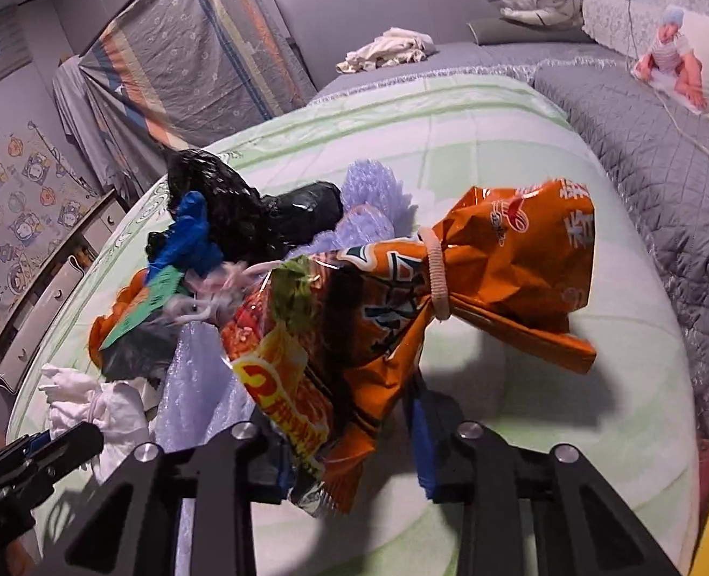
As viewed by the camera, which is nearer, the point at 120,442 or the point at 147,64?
the point at 120,442

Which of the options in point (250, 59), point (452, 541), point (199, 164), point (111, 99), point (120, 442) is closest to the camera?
point (452, 541)

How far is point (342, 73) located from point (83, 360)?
5.775 feet

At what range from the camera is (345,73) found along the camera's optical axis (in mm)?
1491

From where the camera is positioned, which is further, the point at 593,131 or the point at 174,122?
the point at 174,122

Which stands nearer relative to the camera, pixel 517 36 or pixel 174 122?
pixel 517 36

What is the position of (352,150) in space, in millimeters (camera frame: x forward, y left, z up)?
(316, 3, 140)

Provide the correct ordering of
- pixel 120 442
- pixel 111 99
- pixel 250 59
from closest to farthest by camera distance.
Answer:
pixel 120 442
pixel 250 59
pixel 111 99

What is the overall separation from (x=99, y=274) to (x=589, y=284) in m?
0.540

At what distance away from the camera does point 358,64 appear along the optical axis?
1.419m

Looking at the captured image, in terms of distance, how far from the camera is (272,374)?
0.077m

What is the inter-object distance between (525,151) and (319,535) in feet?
0.876

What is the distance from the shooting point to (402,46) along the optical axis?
4.249 ft

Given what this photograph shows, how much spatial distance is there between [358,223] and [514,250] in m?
0.096

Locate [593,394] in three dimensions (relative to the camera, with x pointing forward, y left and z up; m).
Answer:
(0.093, -0.087, -0.039)

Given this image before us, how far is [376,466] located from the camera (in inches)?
4.20

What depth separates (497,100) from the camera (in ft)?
0.982

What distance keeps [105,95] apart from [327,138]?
2.541 metres

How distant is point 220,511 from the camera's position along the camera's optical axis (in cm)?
5.0

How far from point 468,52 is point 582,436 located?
5.553 ft

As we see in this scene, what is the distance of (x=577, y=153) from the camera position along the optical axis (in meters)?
0.219

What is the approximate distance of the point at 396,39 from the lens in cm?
130.9

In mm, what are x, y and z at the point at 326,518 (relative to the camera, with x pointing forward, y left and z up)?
(97, 10, -82)
